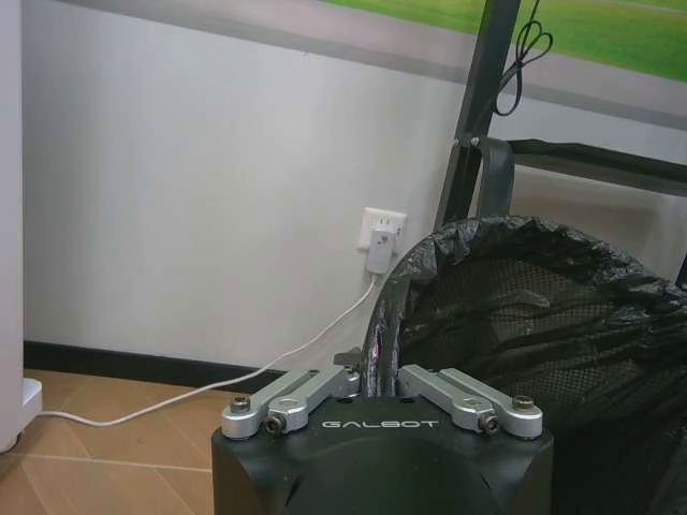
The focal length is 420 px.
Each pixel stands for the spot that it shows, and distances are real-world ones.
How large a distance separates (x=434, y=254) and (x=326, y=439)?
0.408 feet

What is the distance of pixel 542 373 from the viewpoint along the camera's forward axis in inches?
10.14

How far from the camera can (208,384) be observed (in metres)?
0.882

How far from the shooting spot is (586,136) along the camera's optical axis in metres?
0.827

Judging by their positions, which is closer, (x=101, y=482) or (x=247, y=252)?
(x=101, y=482)

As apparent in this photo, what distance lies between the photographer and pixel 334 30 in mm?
743

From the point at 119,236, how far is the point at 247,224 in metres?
0.246

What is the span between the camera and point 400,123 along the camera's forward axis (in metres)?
0.794

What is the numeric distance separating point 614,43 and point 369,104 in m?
0.476

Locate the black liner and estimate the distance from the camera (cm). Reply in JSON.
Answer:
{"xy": [505, 250], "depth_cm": 25.2}

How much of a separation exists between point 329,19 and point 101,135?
0.459 meters

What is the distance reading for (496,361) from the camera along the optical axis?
0.261 meters

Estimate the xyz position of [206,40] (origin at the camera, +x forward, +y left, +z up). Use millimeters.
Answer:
(731, 242, 392)

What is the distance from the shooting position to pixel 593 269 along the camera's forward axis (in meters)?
0.254

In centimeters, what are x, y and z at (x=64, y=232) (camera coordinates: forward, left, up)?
(79.7, 53.3, 6.1)

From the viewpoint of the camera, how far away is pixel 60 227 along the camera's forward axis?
79.4 centimetres

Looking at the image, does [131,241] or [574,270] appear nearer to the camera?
[574,270]
